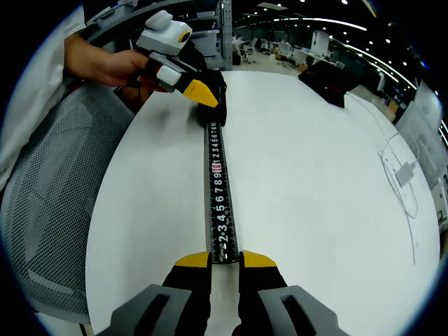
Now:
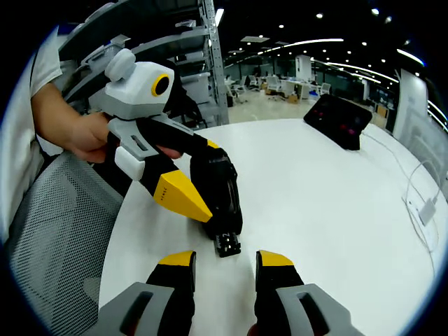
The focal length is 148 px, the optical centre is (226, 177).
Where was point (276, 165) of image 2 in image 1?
[263, 98]
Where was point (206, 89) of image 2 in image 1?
[214, 44]
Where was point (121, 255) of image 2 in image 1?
[128, 149]
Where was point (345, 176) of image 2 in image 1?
[321, 116]
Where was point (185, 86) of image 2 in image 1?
[194, 40]
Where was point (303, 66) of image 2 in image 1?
[320, 41]
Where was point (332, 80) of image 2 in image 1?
[348, 62]
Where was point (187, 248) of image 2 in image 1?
[183, 137]
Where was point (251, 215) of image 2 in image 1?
[236, 121]
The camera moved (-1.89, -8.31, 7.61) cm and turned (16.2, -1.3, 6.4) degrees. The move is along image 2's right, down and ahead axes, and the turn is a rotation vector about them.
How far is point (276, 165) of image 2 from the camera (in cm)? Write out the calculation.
Match in image 1: (263, 98)
Lens distortion: too large to triangulate
Depth ≈ 28.5 cm
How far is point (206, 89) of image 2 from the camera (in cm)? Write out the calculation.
Match in image 1: (214, 44)
Lens distortion: too large to triangulate
Depth ≈ 106.9 cm
